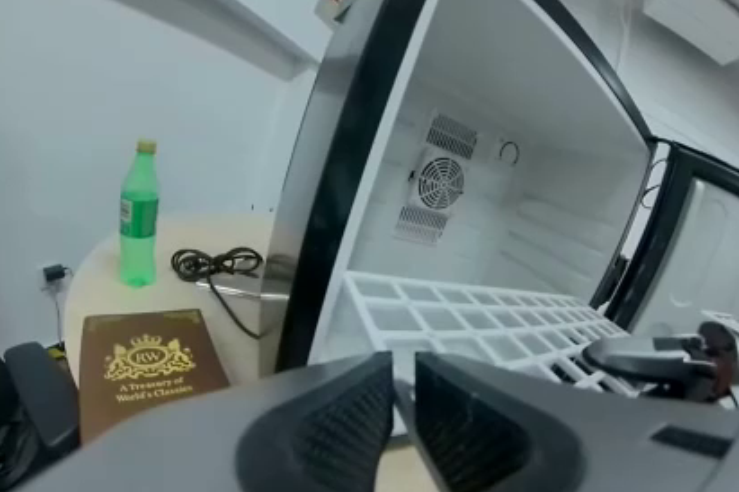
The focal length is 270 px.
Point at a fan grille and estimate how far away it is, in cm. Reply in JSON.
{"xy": [441, 178], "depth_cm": 41.6}
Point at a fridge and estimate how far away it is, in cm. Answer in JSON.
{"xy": [473, 158], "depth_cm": 43.1}
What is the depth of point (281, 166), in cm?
161.9
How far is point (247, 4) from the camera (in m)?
0.812
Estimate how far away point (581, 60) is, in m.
0.192
